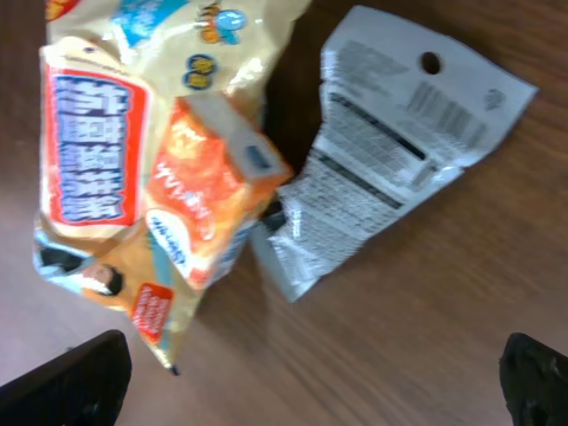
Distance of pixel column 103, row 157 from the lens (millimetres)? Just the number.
190
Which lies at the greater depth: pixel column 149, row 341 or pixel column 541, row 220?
pixel column 149, row 341
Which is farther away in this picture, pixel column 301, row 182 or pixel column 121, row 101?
pixel column 121, row 101
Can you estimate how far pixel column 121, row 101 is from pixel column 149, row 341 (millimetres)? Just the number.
119
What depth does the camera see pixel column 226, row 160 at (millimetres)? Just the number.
142
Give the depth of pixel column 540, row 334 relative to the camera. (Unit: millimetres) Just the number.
147
